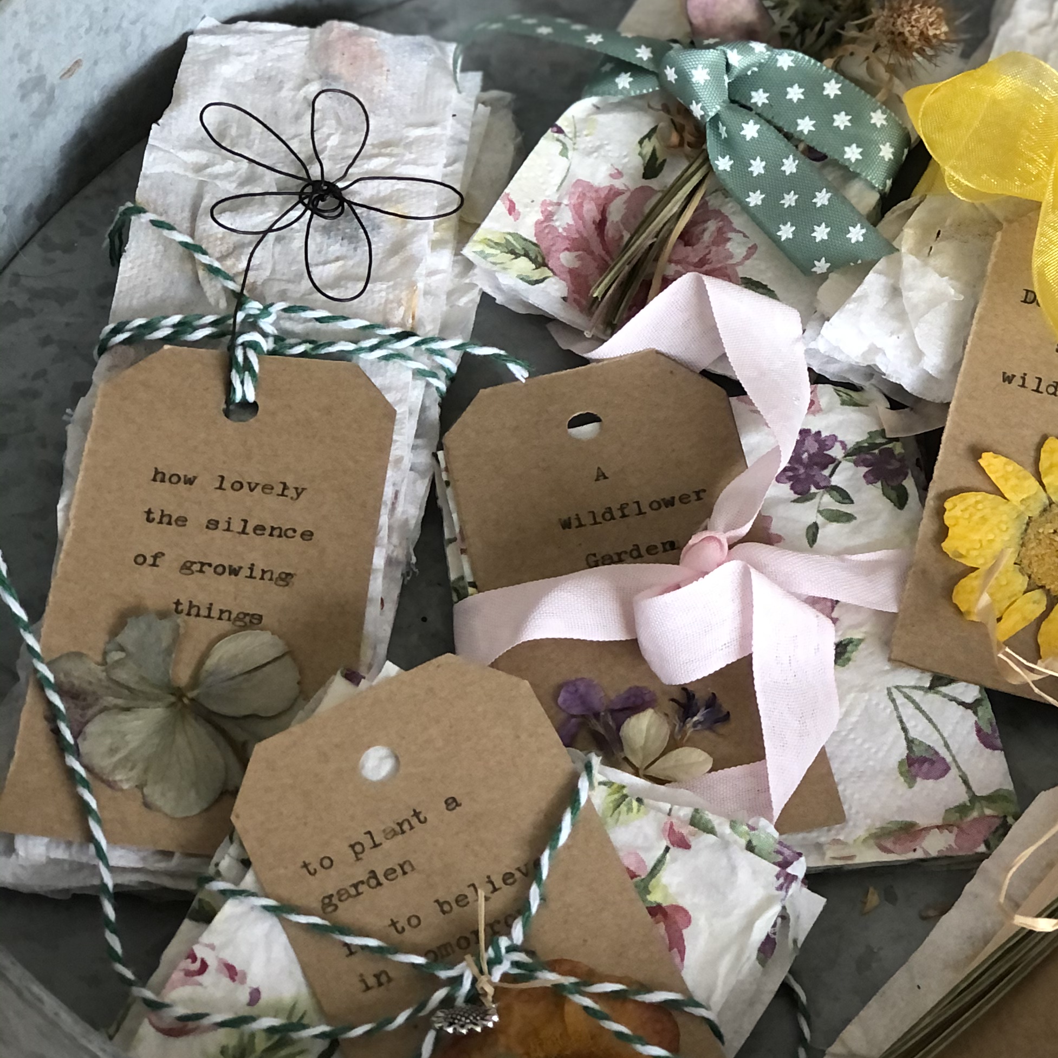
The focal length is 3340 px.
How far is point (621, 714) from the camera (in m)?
0.52
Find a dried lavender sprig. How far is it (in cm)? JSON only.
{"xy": [997, 978], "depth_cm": 49.4}
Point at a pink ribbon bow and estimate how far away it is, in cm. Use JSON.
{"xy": [717, 559], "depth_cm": 52.3}
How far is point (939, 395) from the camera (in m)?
0.55
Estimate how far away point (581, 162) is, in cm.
57.0
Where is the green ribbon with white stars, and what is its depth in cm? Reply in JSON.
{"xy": [763, 131], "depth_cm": 56.0}
